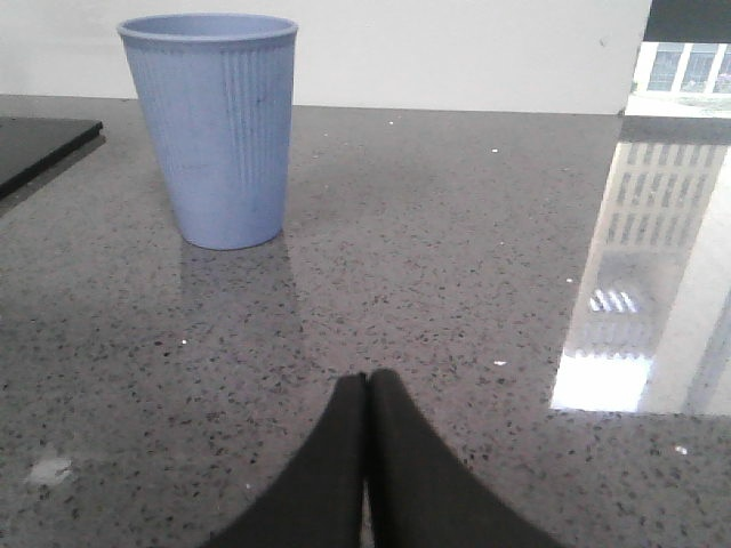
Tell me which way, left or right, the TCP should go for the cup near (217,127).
Should be left.
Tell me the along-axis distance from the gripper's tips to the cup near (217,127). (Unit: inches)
6.4 inches ahead.
